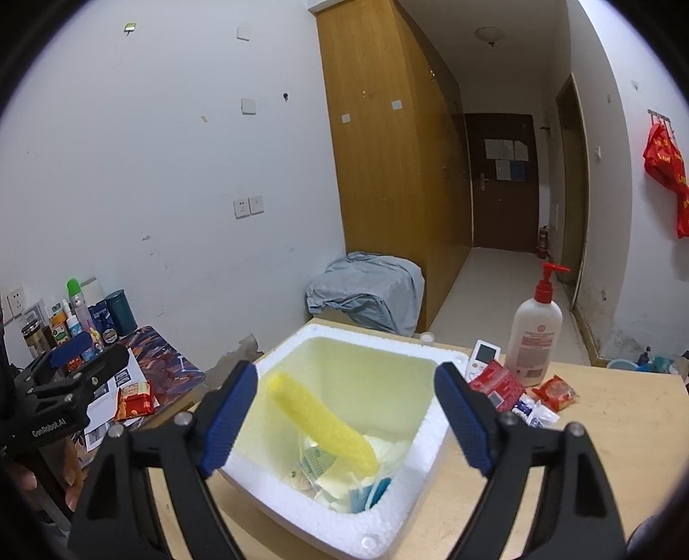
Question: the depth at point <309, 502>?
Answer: Around 0.109 metres.

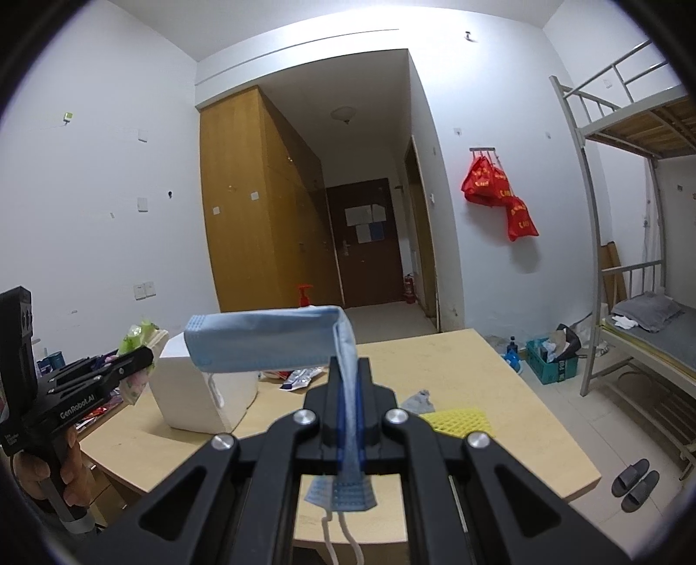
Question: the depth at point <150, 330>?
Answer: Around 0.202 metres.

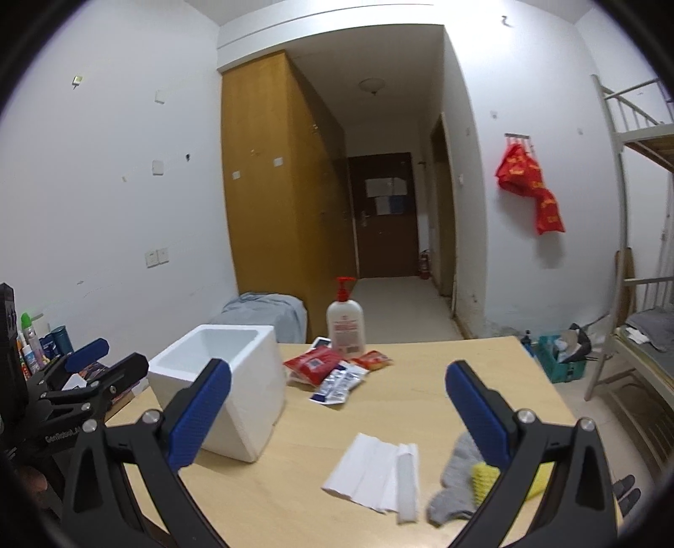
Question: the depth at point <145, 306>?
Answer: Around 1.116 metres.

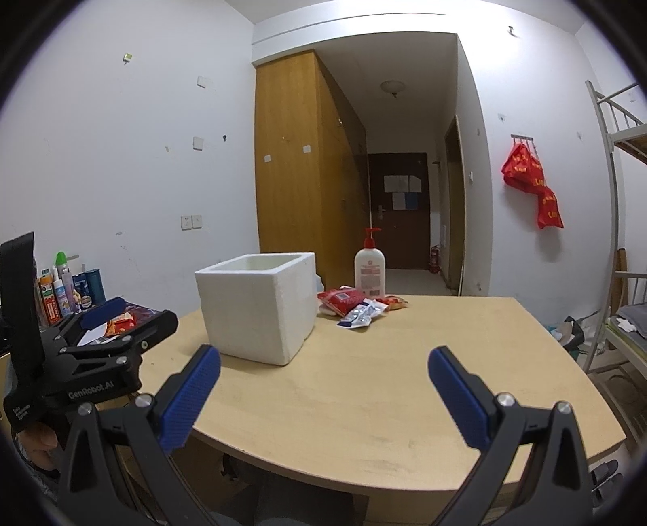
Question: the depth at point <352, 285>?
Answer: Around 3.014 metres.

